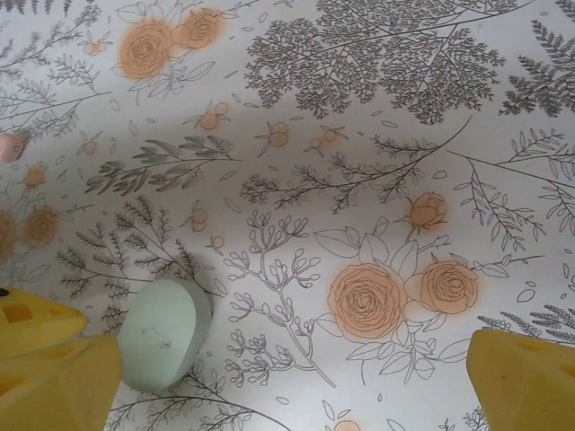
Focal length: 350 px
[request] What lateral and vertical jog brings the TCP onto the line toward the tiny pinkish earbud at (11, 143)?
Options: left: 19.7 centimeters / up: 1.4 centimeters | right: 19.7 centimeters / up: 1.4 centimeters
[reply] left: 19.7 centimeters / up: 1.4 centimeters
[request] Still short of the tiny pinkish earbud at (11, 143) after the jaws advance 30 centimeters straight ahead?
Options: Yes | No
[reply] No
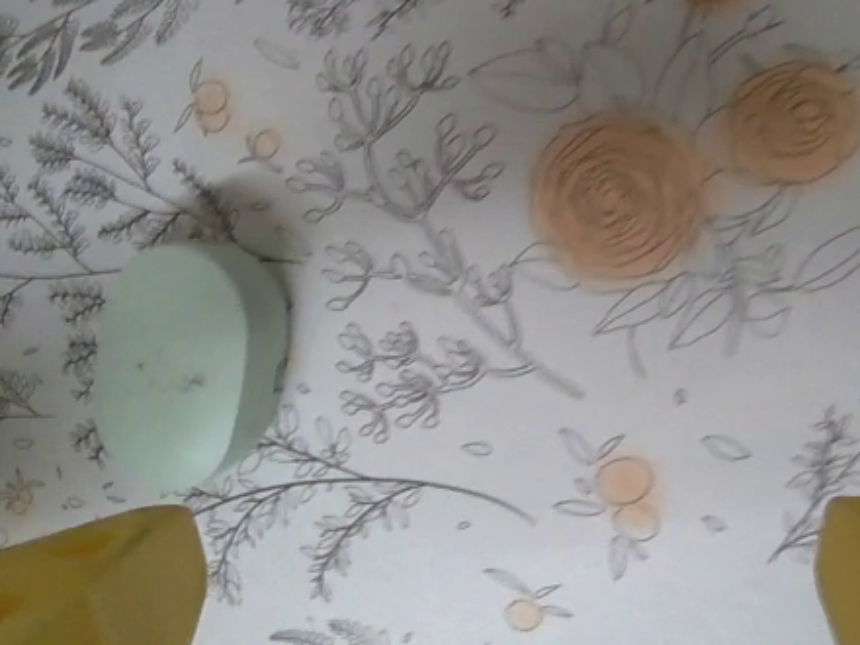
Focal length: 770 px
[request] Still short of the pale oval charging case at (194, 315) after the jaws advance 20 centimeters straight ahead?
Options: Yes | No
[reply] No
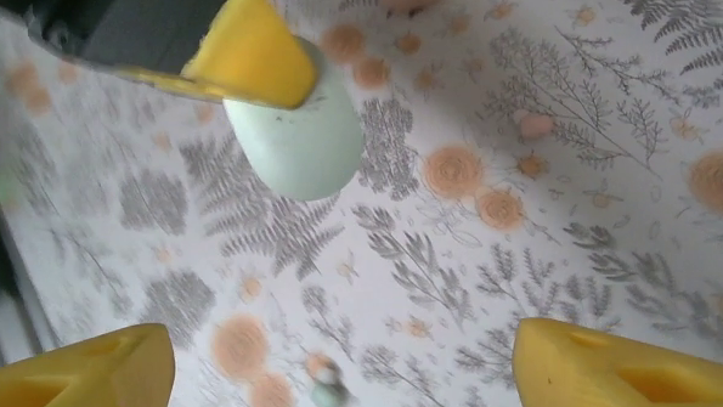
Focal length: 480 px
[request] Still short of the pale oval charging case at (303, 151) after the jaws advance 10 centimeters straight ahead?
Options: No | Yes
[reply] No
